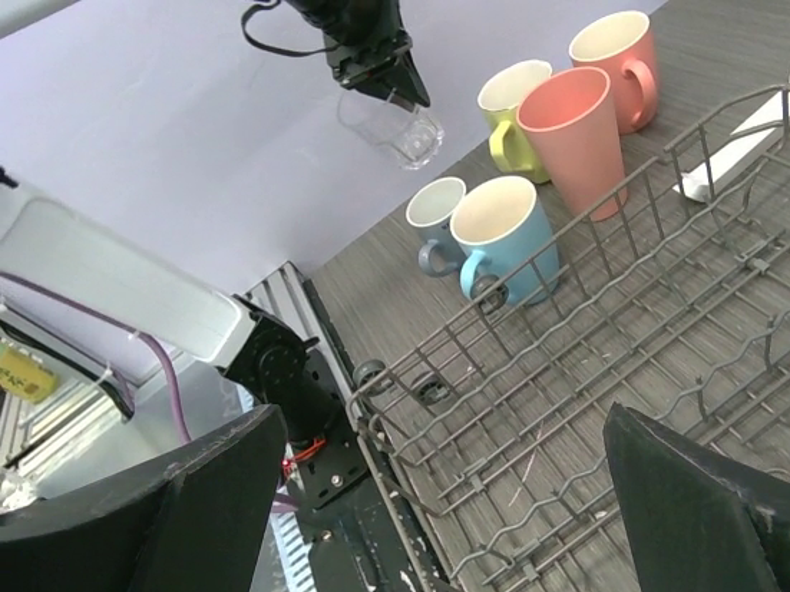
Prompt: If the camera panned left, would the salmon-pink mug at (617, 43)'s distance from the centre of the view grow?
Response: yes

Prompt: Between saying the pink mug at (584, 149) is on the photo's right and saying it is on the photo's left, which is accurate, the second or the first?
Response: the first

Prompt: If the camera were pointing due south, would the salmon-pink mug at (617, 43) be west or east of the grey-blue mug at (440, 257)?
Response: west

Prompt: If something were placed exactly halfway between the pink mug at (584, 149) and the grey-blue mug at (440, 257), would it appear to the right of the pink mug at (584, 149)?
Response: no

